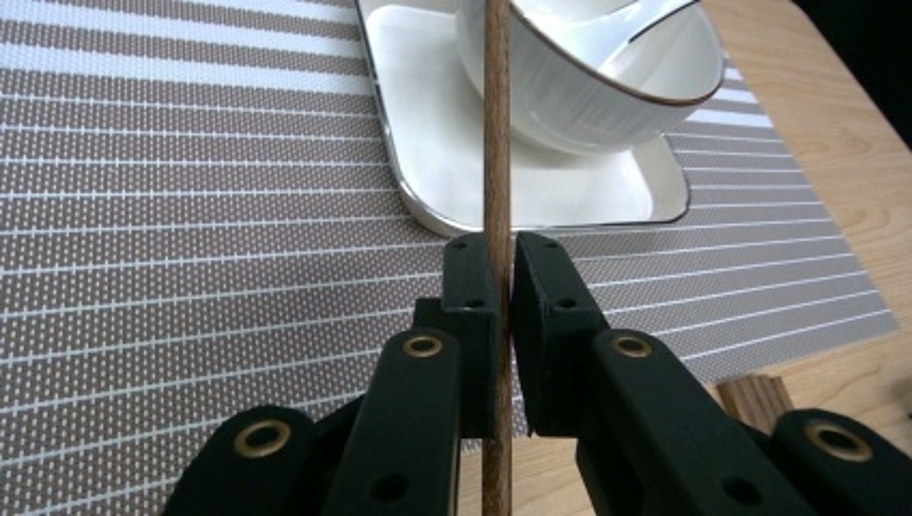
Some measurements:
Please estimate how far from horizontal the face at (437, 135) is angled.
1°.
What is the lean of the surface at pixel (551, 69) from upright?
1°.
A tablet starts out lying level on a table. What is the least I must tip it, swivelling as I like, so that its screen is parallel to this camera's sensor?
34°.
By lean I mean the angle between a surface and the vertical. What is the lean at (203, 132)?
90°.
